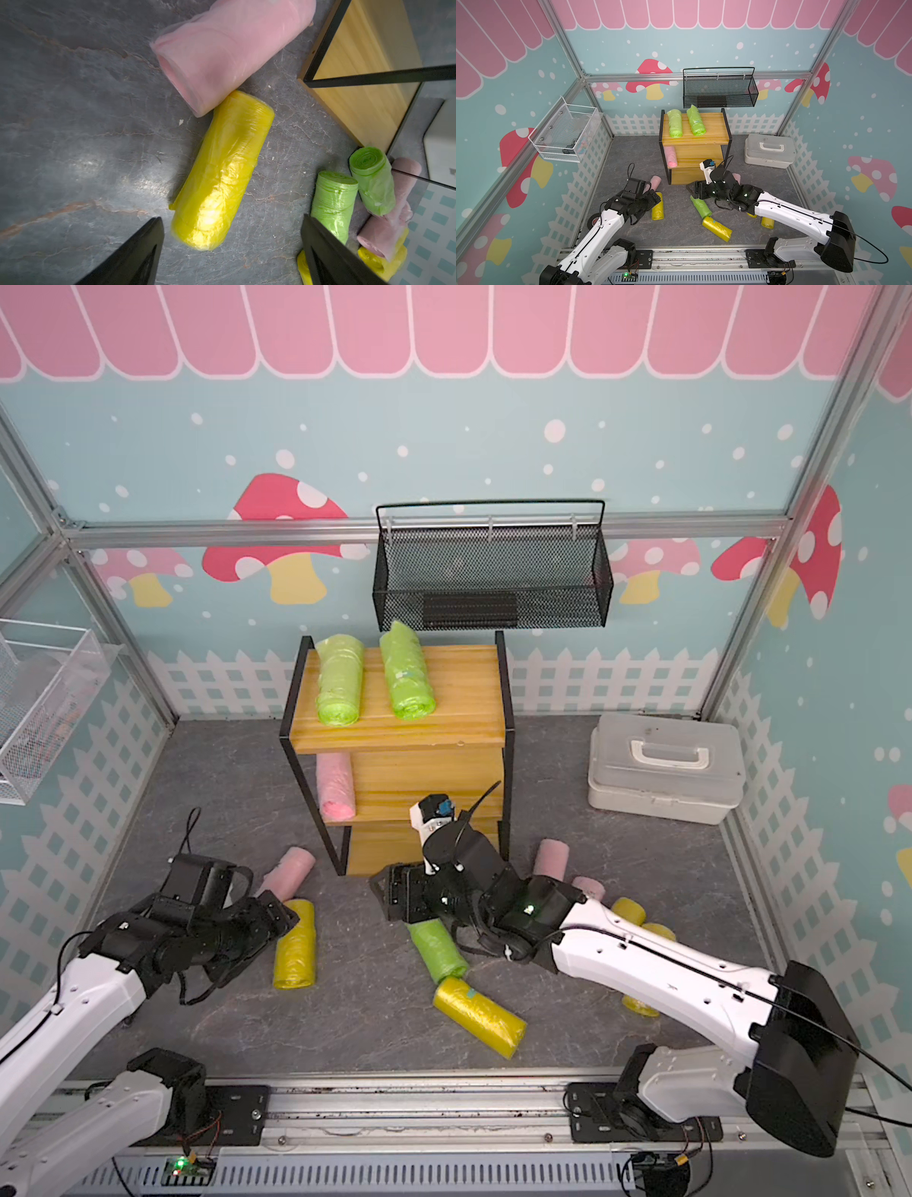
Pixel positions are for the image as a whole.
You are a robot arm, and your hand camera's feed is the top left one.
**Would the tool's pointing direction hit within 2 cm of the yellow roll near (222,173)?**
yes

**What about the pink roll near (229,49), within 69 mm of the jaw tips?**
no

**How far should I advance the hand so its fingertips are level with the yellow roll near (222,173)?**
44 mm

